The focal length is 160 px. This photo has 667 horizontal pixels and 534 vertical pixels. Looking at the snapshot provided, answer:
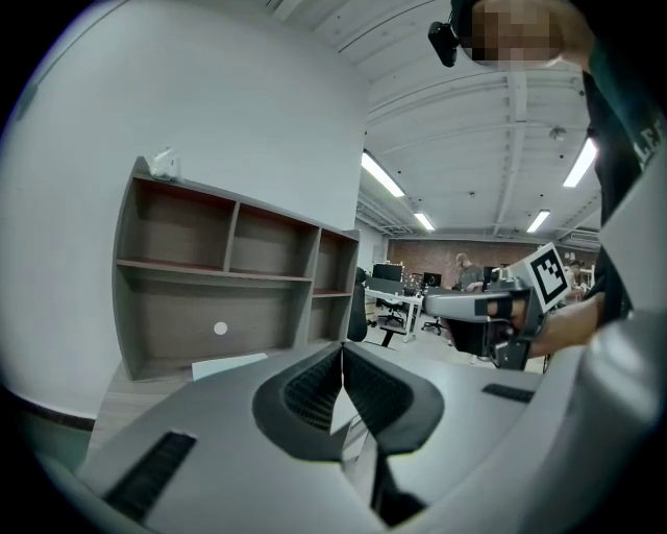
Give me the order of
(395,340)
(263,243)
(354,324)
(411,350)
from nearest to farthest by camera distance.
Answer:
(263,243) → (354,324) → (411,350) → (395,340)

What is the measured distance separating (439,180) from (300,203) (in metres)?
2.958

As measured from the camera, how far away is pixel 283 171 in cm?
61.0

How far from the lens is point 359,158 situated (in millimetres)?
931

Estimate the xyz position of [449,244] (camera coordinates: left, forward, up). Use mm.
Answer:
(-3661, 4382, 726)

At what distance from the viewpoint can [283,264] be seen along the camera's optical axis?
661 millimetres

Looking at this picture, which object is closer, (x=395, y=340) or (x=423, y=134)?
(x=423, y=134)

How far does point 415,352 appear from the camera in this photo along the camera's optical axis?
208.7 cm

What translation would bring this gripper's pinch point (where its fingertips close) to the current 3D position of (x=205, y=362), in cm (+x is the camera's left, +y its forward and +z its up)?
(40.4, 24.6, -23.8)

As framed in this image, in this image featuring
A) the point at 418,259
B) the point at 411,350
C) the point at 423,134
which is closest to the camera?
the point at 423,134

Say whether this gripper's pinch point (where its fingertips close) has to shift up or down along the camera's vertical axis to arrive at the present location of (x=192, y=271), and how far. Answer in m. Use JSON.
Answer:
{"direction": "up", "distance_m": 0.042}

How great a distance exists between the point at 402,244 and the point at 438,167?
126.12 inches

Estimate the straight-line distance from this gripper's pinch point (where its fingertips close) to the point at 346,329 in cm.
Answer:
73.4

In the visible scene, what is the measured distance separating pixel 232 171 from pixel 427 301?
2.291 ft

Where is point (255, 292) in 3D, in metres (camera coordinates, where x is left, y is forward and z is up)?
(0.317, 0.584, -0.101)

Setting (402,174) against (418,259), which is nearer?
(402,174)

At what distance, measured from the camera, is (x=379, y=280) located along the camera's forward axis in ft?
9.567

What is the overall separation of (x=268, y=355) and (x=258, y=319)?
0.155 meters

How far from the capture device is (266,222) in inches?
23.12

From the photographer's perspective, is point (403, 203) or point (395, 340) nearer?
point (395, 340)

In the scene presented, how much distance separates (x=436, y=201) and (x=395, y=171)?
56.40 inches

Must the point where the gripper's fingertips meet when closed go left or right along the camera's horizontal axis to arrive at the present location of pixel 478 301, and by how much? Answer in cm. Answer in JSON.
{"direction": "right", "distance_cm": 14.6}

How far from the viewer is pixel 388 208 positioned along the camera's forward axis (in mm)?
3814

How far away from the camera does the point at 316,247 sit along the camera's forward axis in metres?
0.611

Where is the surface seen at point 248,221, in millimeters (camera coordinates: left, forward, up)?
(328, 538, 172)

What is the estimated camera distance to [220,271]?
385mm

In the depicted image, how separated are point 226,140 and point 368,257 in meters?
4.230
